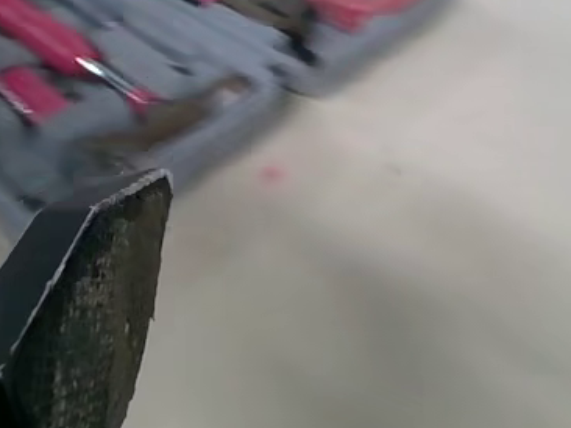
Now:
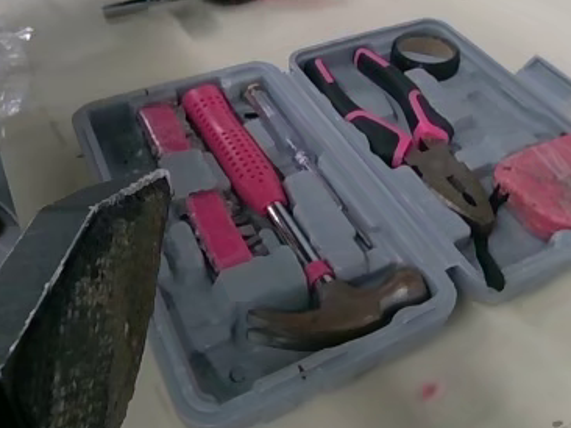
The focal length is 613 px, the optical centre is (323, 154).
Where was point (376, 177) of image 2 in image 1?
[188, 17]
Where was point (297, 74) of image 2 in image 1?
out of view
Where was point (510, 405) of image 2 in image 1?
[355, 168]
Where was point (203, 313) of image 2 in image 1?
[30, 165]
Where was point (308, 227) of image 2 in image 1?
[124, 70]
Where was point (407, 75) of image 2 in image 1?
out of view
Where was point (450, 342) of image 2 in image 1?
[287, 133]
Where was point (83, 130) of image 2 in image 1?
out of view
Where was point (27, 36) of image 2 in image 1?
out of view
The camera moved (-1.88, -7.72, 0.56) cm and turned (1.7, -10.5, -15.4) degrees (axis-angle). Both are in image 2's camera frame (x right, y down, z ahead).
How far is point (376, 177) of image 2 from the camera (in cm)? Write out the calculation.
Same point in image 1: (188, 17)
Lens distortion: small
Corrected for the turn = (188, 17) rotated by (-1.7, 10.5, 15.4) degrees = (339, 23)
Shift in y = 23 − 177 = -154 px
Pixels from centre = 23 − 154 = -131 px
Depth = (focal length × move down − pixels from centre × move ahead) / shift = (613 × (-7.72) − (-131) × 0.56) / (-154) = (-4732.36 − (-73.36)) / (-154) = -4659 / (-154) = 30.3 cm
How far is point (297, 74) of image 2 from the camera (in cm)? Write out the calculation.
Same point in image 1: out of view, so can't triangulate
Depth ≈ 35.8 cm
